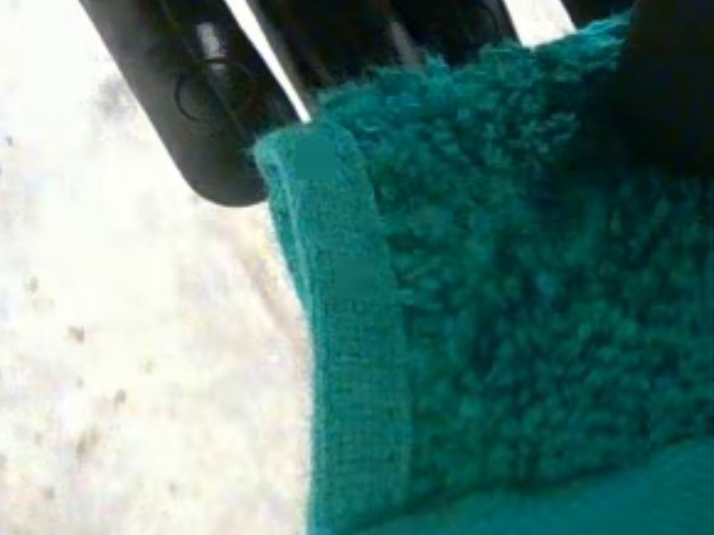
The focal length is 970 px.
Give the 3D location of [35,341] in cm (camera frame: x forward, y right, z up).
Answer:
(74.2, -22.8, -5.2)

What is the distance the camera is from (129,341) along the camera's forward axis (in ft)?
2.42

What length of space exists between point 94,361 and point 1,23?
1.067 ft

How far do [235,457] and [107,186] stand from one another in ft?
0.79

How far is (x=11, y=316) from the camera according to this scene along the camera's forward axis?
2.465 ft

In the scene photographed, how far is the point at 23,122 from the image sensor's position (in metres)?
0.82

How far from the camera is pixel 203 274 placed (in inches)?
29.67

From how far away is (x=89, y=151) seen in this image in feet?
2.63

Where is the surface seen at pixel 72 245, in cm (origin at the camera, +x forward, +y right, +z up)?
(77.1, -21.3, 1.9)

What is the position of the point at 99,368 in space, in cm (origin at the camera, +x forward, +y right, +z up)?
(73.1, -18.1, -7.1)

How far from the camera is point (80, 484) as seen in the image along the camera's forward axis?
0.70 meters

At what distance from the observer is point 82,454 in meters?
0.71

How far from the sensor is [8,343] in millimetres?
742

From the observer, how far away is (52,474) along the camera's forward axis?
70.3cm
